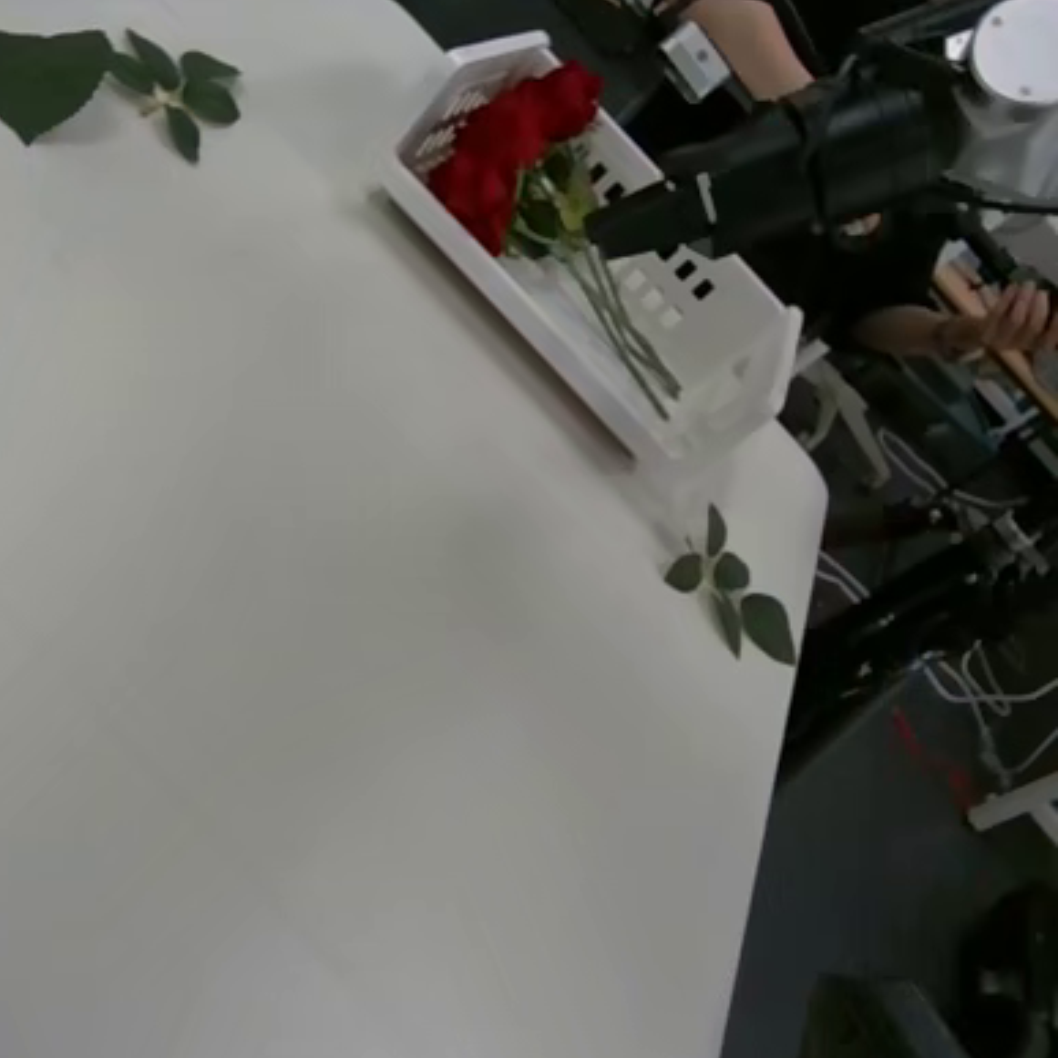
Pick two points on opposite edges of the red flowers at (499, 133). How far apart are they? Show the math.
Real span: about 7.4 cm
Edges: (468, 112), (540, 162)
Span in the image = sqrt((540 - 468)^2 + (162 - 112)^2) = 88 px
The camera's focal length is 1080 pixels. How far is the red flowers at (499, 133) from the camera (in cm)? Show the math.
Depth = focal length * real span / span in the image = 1080 * 7.4 / 88 = 90.8 cm
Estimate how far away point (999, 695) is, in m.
3.278
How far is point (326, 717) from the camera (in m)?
0.505
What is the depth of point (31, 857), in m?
0.378
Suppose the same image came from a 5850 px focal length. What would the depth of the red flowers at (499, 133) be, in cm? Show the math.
Depth = focal length * real span / span in the image = 5850 * 7.4 / 88 = 491.9 cm
